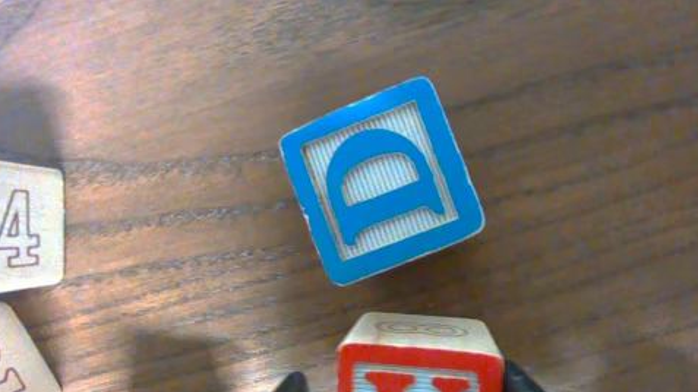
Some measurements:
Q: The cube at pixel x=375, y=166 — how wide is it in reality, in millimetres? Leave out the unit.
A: 30
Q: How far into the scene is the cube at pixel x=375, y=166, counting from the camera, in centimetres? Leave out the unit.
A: 8.6
